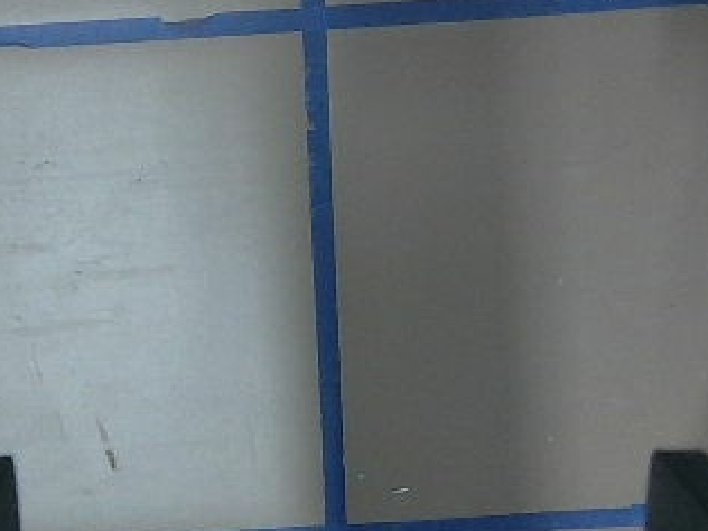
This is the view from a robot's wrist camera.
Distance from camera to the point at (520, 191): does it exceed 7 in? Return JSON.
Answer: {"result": true}
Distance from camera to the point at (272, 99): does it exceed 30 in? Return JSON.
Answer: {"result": false}
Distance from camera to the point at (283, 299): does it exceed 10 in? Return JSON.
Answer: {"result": true}
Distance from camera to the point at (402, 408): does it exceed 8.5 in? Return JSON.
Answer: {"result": true}
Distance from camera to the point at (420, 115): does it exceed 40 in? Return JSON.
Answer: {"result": false}
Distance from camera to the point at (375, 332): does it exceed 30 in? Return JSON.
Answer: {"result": false}
